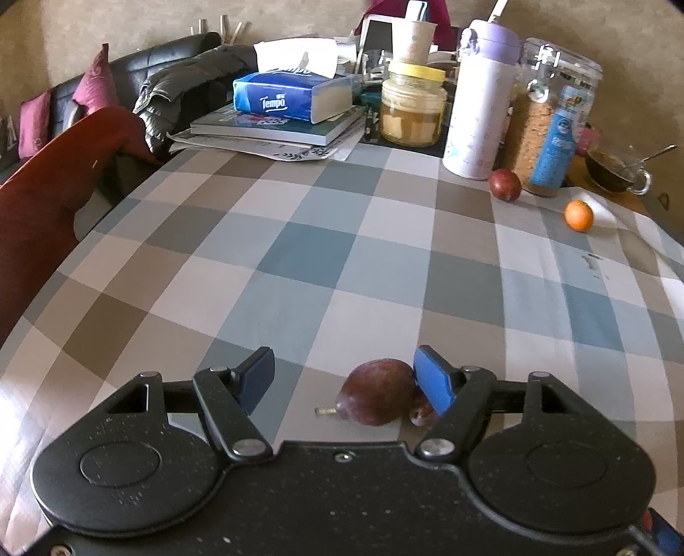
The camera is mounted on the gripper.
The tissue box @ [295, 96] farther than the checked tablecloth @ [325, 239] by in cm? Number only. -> 11.2
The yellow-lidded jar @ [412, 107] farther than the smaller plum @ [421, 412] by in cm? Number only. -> 20.6
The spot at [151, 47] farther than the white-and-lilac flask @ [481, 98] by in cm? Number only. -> 90.3
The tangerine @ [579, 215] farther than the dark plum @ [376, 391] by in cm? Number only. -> 13.5
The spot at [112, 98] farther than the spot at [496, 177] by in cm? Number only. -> 89.6
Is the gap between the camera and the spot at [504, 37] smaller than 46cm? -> Yes.
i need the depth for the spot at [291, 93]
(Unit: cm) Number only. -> 37.8
